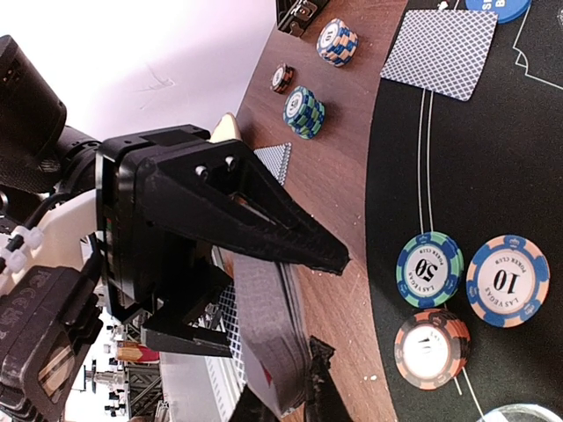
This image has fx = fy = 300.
nearest to cam (the spot at pixel column 150, row 396|the spot at pixel column 471, row 72): the spot at pixel column 471, row 72
nearest to cam (the spot at pixel column 412, row 127|the spot at pixel column 133, row 176): the spot at pixel column 133, row 176
nearest to cam (the spot at pixel column 451, row 214|the spot at pixel column 505, row 128): the spot at pixel column 505, row 128
depth reading for the spot at pixel column 130, row 277: 11 cm
distance between the spot at pixel column 451, row 214 and the spot at pixel column 133, row 176: 15 cm
est. distance the spot at pixel column 505, row 128 to the spot at pixel column 471, row 72: 4 cm
